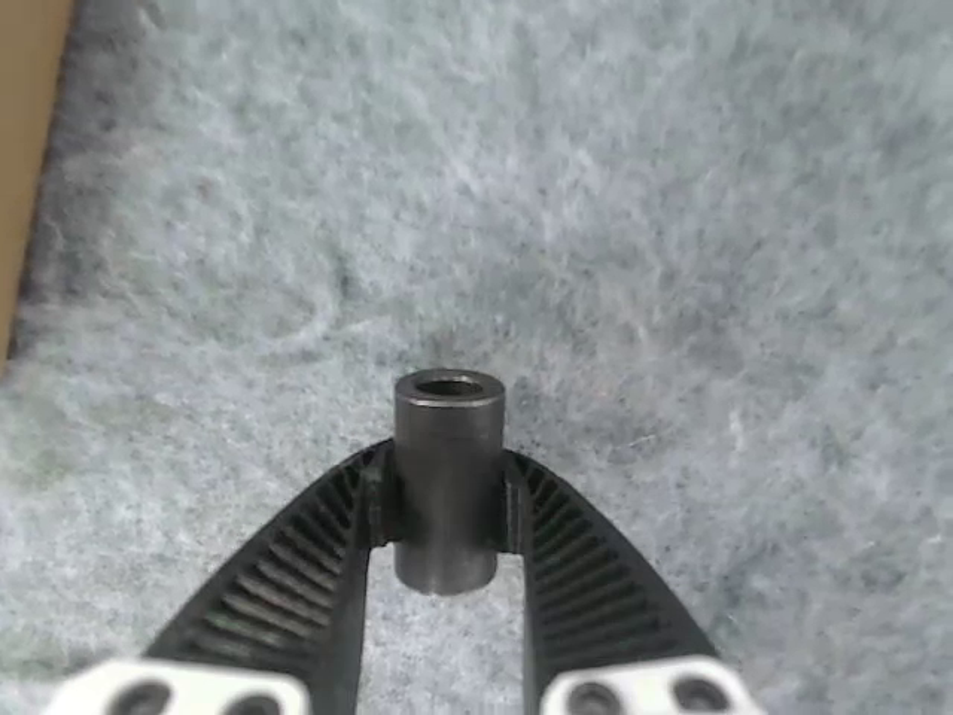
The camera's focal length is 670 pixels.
**distance camera the dark cylindrical metal sleeve
Use inches. A rough figure will do. Reply in plain English.**
About 4 inches from the camera.

